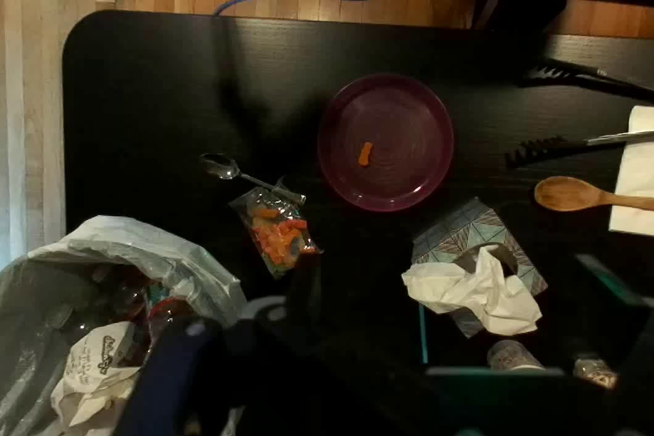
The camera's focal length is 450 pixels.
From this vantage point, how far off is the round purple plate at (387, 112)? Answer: 0.627 metres
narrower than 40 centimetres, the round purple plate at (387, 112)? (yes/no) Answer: yes
